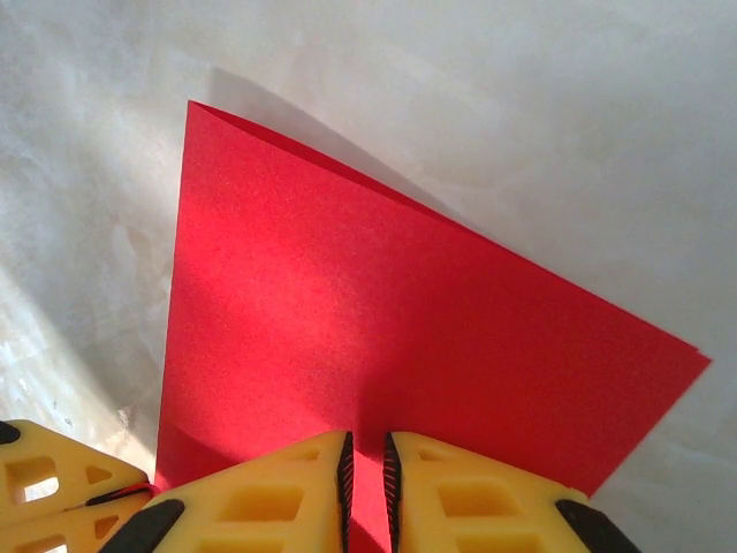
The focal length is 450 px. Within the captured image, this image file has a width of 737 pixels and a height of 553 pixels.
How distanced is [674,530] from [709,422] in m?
0.020

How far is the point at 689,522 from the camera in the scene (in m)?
0.068

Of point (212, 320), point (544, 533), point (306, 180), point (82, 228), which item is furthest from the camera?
point (82, 228)

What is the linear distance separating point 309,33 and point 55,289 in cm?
12.9

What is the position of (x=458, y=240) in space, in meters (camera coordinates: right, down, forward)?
(0.014, -0.007, 0.072)

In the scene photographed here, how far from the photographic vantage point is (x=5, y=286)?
0.172 m

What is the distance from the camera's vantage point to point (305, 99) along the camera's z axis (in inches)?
3.22

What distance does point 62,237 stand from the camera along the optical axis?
0.140 m

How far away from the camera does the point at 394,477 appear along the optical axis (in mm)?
82

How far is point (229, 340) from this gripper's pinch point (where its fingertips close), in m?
0.042

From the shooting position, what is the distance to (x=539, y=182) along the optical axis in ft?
0.215

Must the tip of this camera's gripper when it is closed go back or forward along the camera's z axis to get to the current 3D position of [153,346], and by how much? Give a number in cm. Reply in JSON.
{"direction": "forward", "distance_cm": 3.6}

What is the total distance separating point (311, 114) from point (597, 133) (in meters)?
0.048

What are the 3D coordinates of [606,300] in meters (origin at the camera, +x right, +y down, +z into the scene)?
(0.034, 0.003, 0.065)

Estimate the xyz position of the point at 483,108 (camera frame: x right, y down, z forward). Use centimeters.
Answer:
(1.7, -2.6, 6.7)

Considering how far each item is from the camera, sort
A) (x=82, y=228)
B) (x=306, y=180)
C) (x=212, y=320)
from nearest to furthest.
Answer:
(x=306, y=180) → (x=212, y=320) → (x=82, y=228)

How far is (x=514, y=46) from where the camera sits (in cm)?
6.2

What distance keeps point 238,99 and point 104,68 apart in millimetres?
45

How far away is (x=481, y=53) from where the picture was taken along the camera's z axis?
6.5 cm

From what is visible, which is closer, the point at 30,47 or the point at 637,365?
the point at 637,365

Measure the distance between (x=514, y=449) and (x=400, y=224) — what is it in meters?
0.043

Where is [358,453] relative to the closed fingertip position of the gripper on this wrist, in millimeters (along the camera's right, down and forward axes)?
(-3, 1, 3)

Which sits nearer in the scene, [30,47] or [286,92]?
[286,92]

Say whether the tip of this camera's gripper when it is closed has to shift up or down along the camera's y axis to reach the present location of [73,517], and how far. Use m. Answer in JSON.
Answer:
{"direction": "down", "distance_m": 0.023}

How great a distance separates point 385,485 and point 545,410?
0.039 meters

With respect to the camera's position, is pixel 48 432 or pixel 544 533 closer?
pixel 544 533

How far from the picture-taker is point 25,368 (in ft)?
0.600
